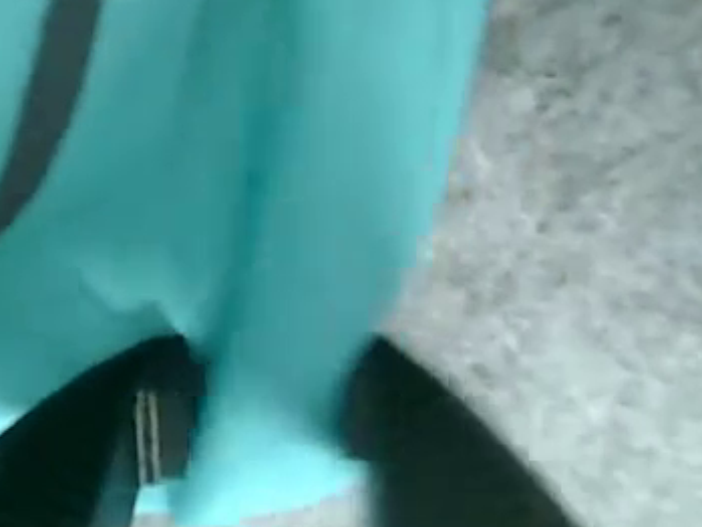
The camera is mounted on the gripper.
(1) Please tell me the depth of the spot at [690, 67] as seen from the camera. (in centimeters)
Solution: 11.0 cm.
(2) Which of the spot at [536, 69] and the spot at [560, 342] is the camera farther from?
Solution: The spot at [560, 342].
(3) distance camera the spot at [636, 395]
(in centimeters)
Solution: 13.3 cm.
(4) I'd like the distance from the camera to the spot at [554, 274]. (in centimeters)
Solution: 12.0 cm.
